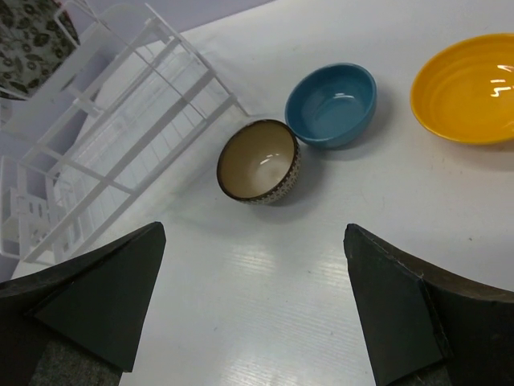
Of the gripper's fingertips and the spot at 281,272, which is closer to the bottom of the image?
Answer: The spot at 281,272 is closer to the bottom edge than the gripper's fingertips.
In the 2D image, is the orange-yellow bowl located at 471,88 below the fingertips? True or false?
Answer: False.
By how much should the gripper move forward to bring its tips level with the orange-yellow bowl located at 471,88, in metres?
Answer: 0.219 metres more.
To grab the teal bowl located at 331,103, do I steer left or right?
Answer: Right!
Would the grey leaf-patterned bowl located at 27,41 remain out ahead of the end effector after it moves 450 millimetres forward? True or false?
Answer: false
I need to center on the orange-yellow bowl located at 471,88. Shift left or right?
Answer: Easy: right.
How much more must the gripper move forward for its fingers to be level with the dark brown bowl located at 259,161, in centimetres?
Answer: That'd be 23.2 centimetres.
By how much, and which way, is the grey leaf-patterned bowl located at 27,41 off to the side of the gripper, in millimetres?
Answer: Approximately 231 millimetres to the left.
